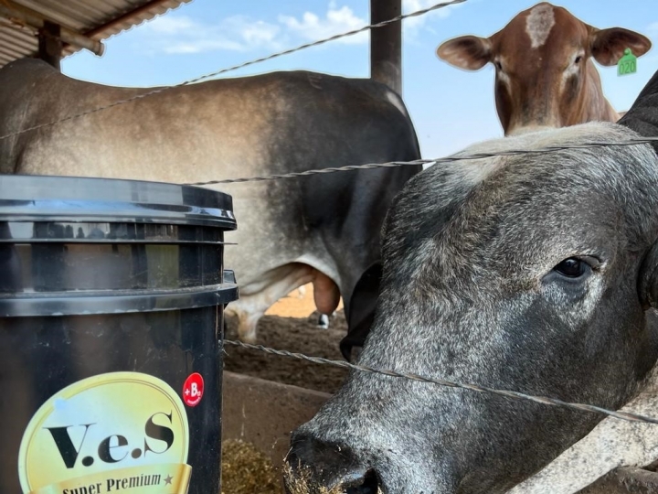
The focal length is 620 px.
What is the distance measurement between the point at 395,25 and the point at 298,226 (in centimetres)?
280

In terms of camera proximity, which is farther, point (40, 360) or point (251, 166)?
point (251, 166)

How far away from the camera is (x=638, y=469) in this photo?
66.5 inches

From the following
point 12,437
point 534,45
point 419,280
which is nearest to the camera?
point 12,437

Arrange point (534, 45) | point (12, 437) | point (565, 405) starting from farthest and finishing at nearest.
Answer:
point (534, 45) → point (565, 405) → point (12, 437)

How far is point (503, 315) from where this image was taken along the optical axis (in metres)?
1.29

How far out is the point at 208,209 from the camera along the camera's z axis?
0.87 m

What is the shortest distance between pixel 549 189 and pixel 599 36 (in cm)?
321

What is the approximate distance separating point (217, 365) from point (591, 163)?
1021mm

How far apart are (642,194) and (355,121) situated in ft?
5.65

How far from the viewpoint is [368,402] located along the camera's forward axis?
48.9 inches

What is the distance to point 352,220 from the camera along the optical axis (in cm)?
292

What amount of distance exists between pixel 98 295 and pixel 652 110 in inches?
79.5

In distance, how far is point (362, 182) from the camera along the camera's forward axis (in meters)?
2.89

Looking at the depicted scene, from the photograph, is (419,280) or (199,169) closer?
(419,280)

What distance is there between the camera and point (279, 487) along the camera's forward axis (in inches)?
91.6

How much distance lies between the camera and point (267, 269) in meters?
3.09

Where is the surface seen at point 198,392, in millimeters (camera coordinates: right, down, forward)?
(-179, 200, 851)

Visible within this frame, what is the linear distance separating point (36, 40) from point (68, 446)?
883cm

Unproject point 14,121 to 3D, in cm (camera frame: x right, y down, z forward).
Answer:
(-178, -71, 349)

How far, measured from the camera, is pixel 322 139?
3.00 metres

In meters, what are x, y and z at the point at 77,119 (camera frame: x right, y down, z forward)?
(-1.30, -0.66, 3.21)
